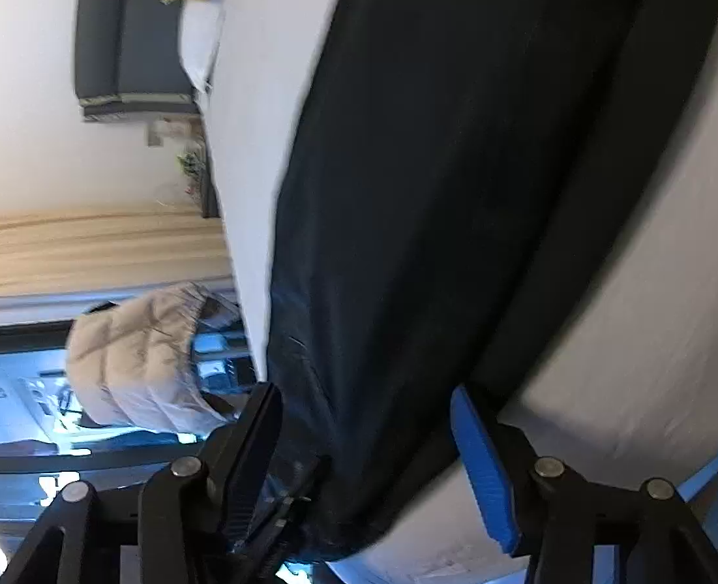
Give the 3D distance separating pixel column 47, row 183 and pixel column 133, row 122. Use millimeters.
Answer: Estimated: 579 millimeters.
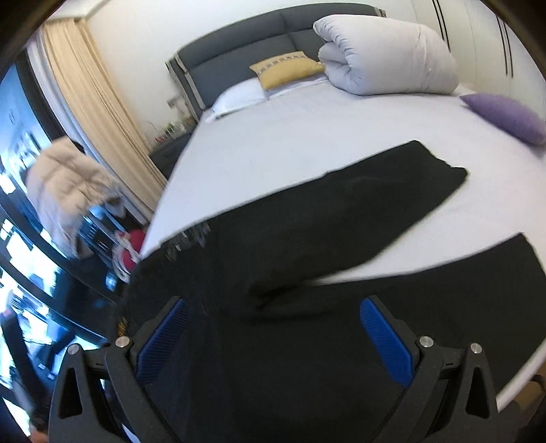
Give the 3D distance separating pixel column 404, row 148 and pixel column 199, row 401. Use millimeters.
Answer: Estimated: 604 millimeters.
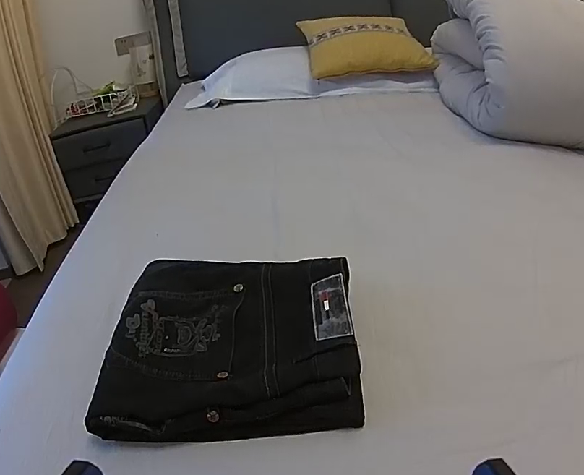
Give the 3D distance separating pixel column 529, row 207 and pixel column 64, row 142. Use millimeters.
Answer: Estimated: 1661 millimeters.
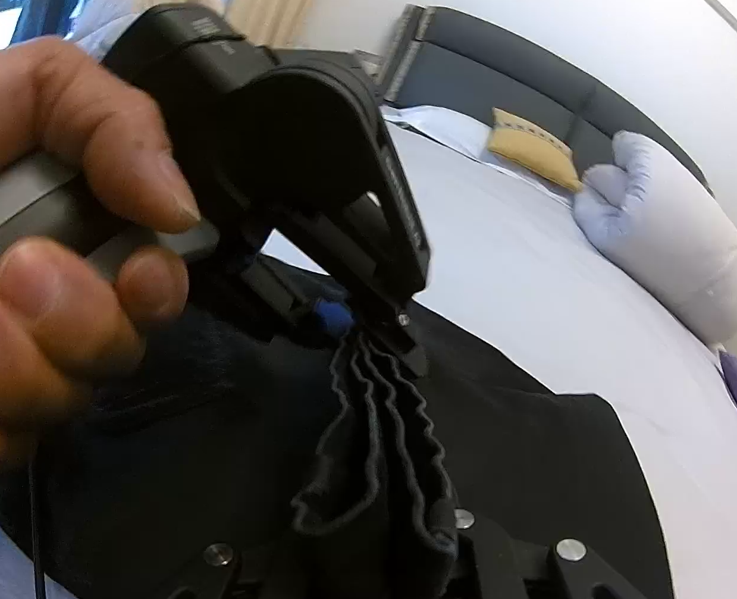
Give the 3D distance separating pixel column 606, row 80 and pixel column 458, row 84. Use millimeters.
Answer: Estimated: 777 millimeters.
